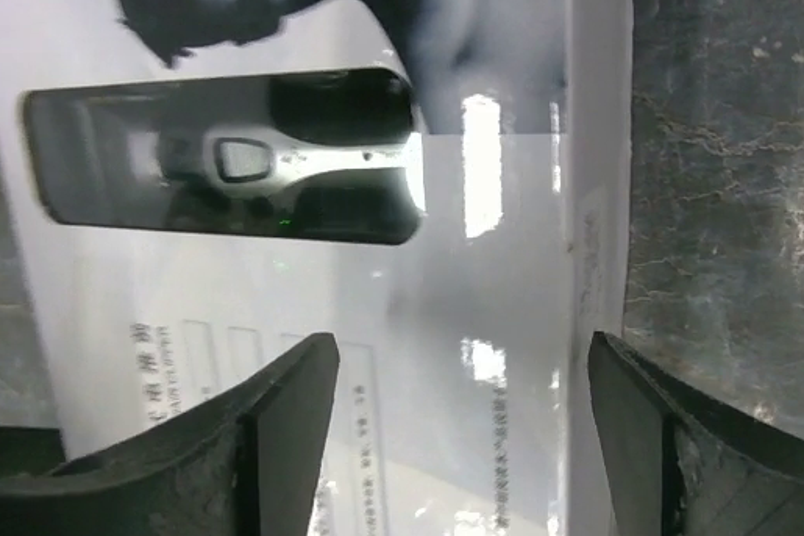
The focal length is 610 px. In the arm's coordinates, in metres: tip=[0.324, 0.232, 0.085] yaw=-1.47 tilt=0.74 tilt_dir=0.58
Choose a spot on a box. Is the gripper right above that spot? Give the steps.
Box: at (473, 280)
Where the gripper would land: (476, 337)
Offset right in the image ≈ 0.000 m
Offset up in the image ≈ 0.015 m
Image right, in the arm's axes = (cos(yaw), sin(yaw)) = (cos(-1.47), sin(-1.47)) = (0.101, -0.995)
Image up, in the arm's axes = (-sin(yaw), cos(yaw)) = (0.995, 0.101)
Move = offset right * image right + offset up * image up = 0.000 * (0.101, -0.995) + 0.015 * (0.995, 0.101) = (0.015, 0.002) m
Goal = tip + move = (0.324, 0.232) + (0.015, 0.002) = (0.339, 0.234) m
Length of the move = sqrt(0.015^2 + 0.002^2) = 0.015 m
Lined up (within 0.02 m)? 0.015 < 0.02, so yes
